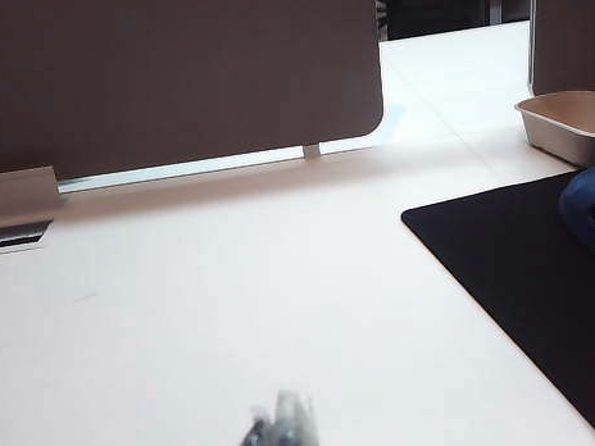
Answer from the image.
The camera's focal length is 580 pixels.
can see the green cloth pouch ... no
the black mat located at column 577, row 306 camera distance ... 17 inches
